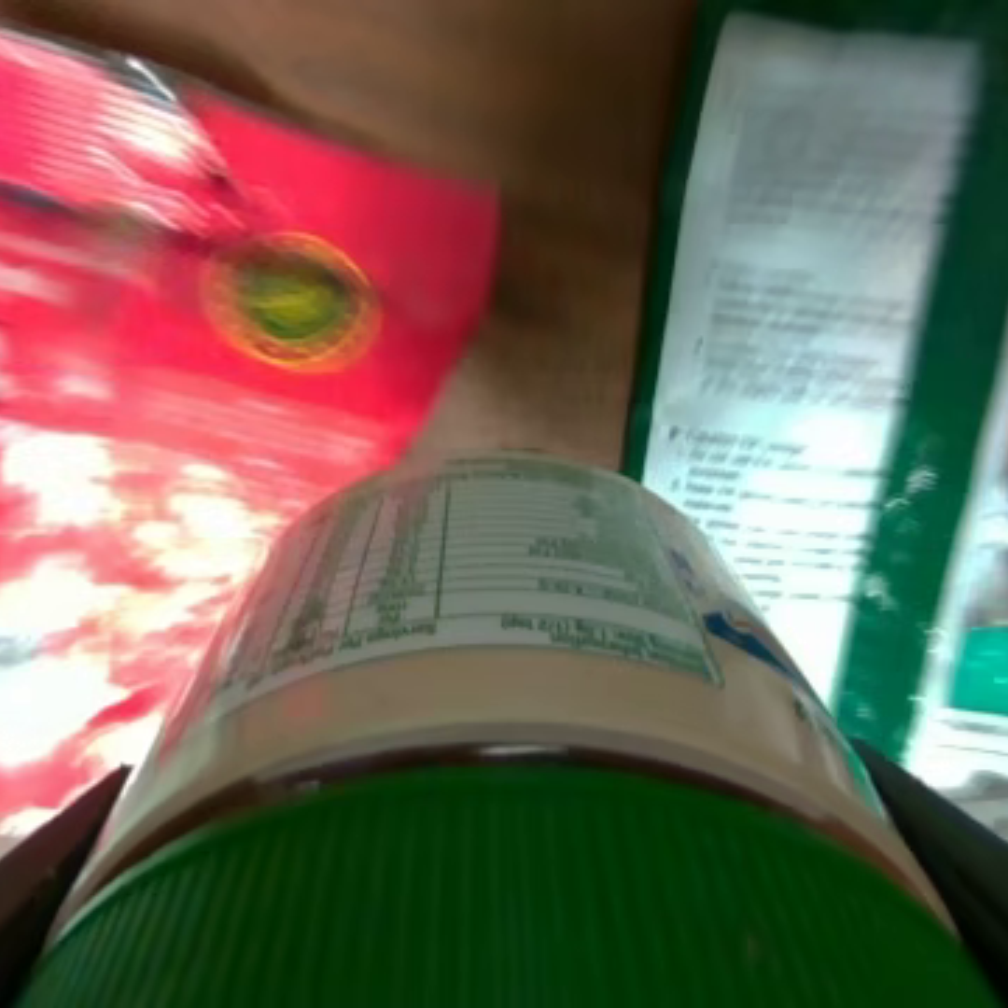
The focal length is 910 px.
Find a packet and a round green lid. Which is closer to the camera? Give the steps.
Packet: pixel (194, 281), depth ≈ 16.2 cm
Round green lid: pixel (508, 886), depth ≈ 4.8 cm
Depths: 4.8 < 16.2
Closer to the camera: round green lid
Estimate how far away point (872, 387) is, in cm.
18.2
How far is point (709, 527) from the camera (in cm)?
19.0
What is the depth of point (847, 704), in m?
0.20
